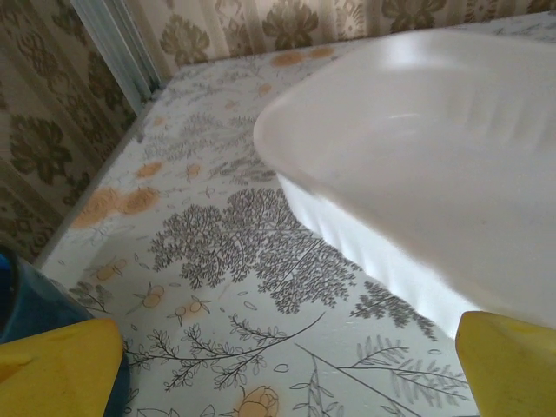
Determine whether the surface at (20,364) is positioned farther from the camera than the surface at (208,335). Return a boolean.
false
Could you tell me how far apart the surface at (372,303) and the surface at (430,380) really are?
about 0.04 m
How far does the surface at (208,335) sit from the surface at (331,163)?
about 0.14 m
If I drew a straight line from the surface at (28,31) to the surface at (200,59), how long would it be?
about 0.19 m
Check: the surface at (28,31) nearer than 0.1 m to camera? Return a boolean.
false
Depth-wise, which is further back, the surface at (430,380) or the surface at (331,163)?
the surface at (331,163)
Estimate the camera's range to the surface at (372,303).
about 0.18 m
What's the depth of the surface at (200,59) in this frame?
about 0.46 m
